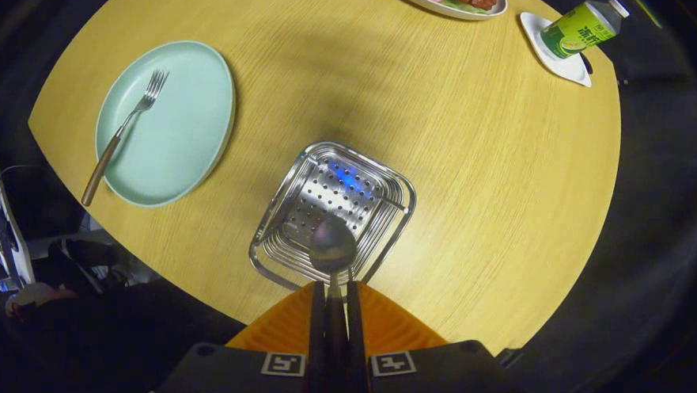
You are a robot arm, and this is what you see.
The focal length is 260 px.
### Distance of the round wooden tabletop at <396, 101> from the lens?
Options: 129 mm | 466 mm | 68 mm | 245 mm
245 mm

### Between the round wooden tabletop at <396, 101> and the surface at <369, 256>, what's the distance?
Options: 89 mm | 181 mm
181 mm

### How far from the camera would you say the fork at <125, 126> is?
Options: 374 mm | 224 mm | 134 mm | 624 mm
224 mm

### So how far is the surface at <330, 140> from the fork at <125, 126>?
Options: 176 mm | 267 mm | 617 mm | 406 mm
267 mm

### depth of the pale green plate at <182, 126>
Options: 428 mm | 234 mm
234 mm

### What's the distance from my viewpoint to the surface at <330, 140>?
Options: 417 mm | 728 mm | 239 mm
239 mm

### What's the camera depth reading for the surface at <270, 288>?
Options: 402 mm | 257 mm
257 mm

